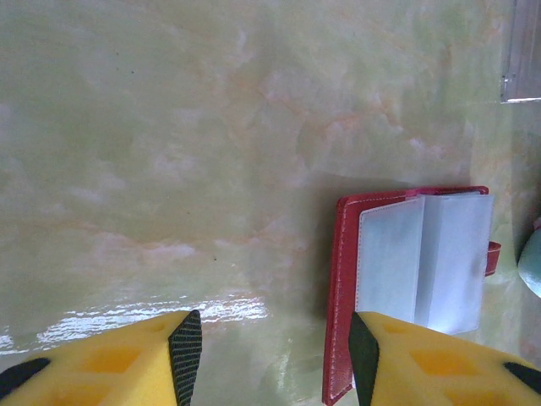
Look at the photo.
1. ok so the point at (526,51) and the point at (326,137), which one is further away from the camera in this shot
The point at (526,51)
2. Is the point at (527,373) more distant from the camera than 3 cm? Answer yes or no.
Yes
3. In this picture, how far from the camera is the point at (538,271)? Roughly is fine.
About 29 cm
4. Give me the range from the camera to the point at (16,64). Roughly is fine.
About 9 cm
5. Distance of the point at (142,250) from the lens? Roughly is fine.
About 12 cm
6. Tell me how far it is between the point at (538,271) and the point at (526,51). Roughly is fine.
About 19 cm
